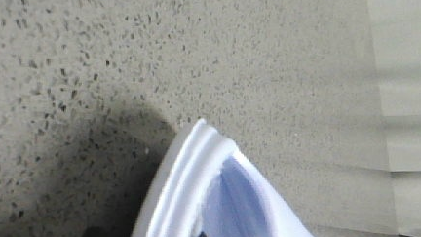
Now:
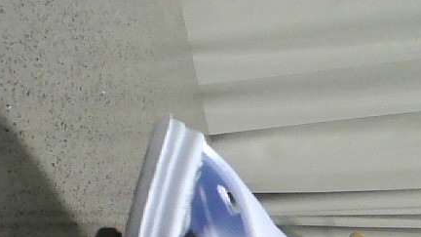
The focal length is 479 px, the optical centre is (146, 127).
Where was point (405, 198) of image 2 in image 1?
out of view
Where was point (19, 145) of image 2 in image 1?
hidden
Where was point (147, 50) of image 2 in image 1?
[335, 79]
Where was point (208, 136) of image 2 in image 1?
[388, 173]
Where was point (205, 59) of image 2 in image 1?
[393, 88]
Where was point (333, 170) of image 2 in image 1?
out of view
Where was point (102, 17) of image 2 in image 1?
[296, 45]
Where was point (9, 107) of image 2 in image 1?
hidden
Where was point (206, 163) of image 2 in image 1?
moved
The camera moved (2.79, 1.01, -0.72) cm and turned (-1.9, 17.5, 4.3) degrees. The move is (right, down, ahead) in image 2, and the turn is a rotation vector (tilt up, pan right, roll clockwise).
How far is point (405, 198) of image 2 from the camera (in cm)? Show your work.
In image 1: out of view, so can't triangulate
Estimated depth ~ 96.3 cm
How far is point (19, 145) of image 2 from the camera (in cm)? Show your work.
In image 1: hidden, so can't triangulate
Estimated depth ~ 25.2 cm
